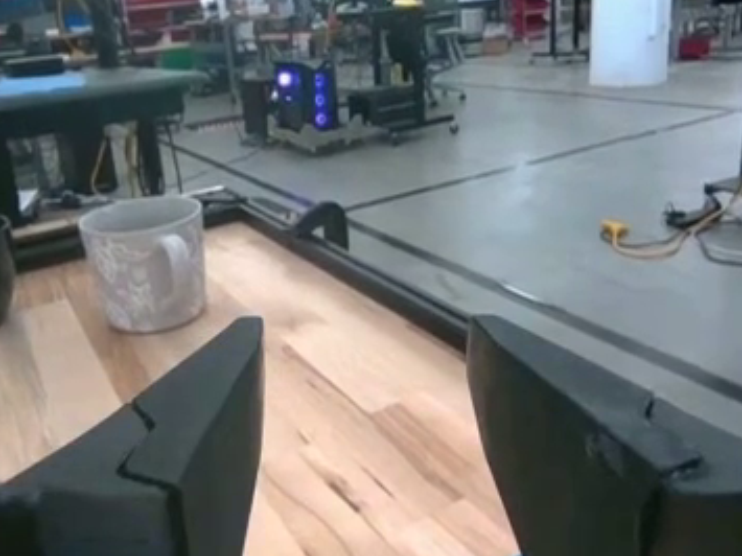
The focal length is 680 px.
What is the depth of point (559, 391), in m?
0.08
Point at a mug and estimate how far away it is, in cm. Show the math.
Pixel: (143, 237)
Edges: (93, 264), (203, 264)
Apparent span = 203 - 93 = 110 px
Physical span: about 8.9 cm
Depth = focal length * physical span / apparent span = 680 * 8.9 / 110 = 55.0 cm
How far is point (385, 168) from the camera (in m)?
4.22
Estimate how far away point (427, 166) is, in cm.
419.0
